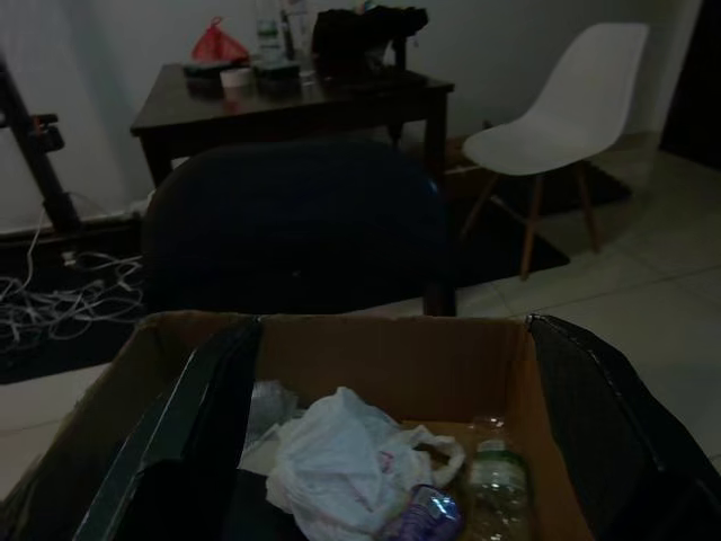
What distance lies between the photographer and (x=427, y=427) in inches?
23.39

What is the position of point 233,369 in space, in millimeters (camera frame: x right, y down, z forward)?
(-23, 19, 87)

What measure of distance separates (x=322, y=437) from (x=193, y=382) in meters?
0.431

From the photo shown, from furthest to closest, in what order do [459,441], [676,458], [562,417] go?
[459,441] → [562,417] → [676,458]

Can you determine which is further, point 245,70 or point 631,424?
point 245,70

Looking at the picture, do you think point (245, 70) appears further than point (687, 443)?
Yes

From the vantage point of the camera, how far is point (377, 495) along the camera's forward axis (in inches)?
18.30

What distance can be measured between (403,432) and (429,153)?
29.75 inches

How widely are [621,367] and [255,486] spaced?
482 millimetres

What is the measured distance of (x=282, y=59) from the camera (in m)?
1.277

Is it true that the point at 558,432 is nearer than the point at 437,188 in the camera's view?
Yes

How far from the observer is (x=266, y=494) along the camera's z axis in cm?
48.6

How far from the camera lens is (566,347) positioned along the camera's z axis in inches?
3.63

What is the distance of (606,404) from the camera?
77mm

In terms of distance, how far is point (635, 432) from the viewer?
0.228 ft

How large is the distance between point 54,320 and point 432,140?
4.481 feet

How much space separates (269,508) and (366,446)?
114mm

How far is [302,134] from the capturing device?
1012mm

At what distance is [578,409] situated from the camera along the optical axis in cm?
8.6

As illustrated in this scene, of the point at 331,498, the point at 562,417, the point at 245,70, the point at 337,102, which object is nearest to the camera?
the point at 562,417

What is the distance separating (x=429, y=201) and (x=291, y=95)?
60.0 cm

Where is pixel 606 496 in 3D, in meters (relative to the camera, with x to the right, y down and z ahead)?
(0.041, 0.037, 0.076)

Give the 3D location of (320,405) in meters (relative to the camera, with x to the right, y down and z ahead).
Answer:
(-0.041, 0.152, 0.522)
